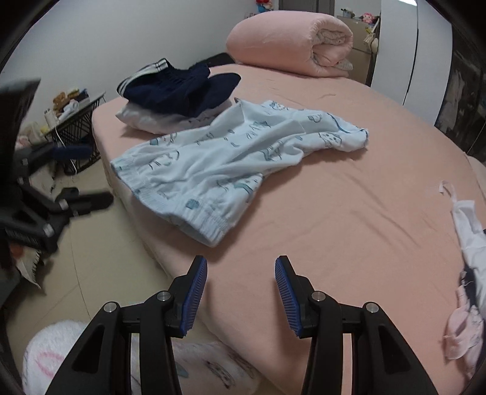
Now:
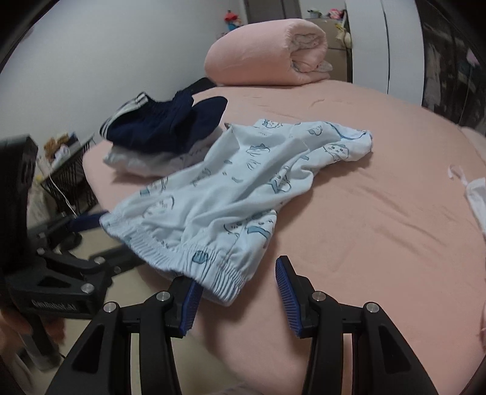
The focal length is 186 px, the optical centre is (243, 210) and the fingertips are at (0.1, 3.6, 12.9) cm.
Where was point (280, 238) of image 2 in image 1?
[262, 198]
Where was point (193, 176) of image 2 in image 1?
[198, 137]
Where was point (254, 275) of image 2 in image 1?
[237, 224]
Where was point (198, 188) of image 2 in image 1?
[200, 147]
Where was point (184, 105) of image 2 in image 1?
[200, 75]
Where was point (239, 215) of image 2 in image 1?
[230, 174]
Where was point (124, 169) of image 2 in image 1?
[135, 124]
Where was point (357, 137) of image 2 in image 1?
[354, 132]
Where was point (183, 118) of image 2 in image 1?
[197, 87]
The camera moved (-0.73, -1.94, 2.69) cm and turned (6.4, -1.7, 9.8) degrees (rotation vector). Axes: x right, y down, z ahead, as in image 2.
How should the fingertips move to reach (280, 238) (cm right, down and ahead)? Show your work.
Same point in image 1: (262, 198)
Lens distortion: small
Corrected for the turn = (262, 198) rotated by (-6.4, 1.7, -9.8) degrees = (267, 215)
Parallax in y = 215 − 238 = -23 px
Pixels from centre = 215 − 210 = 5 px
Depth = (focal length × move down − pixels from centre × move ahead) ÷ parallax = (186 × (-1.94) − 5 × 2.69) ÷ (-23) = (-360.84 − 13.45) ÷ (-23) = -374.29 ÷ (-23) = 16.3 cm
Right of the camera ≈ 3.3 cm
Down from the camera ≈ 2.6 cm
From the fingertips = (right, down, depth) − fingertips = (3.3, 2.6, 16.3) − (0.1, 3.6, 12.9) = (3.2, -1.0, 3.4) cm
Between the fingers? no
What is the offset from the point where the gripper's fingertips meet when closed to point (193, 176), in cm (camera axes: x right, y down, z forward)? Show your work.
Same point in image 1: (198, 137)
Lens distortion: small
Corrected for the turn = (198, 137) rotated by (-6.4, 1.7, -9.8) degrees = (196, 168)
Parallax in y = 168 − 176 = -8 px, too small to triangulate
Depth ≈ 19.4 cm
Right of the camera ≈ -5.4 cm
Down from the camera ≈ -3.6 cm
From the fingertips = (right, down, depth) − fingertips = (-5.4, -3.6, 19.4) − (0.1, 3.6, 12.9) = (-5.5, -7.2, 6.5) cm
Between the fingers? no
